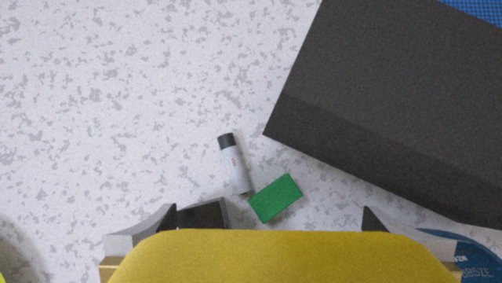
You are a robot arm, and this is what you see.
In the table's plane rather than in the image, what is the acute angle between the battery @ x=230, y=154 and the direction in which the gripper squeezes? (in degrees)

71 deg

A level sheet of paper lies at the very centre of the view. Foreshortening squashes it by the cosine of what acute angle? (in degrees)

9 deg

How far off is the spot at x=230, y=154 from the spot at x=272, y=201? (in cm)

5.0 cm

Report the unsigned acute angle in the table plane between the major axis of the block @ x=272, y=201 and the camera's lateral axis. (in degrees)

34 deg

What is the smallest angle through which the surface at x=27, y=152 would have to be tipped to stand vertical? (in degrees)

90 deg

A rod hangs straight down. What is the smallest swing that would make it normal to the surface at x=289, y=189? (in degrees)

0 deg

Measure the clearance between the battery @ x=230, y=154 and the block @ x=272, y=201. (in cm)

0.5 cm

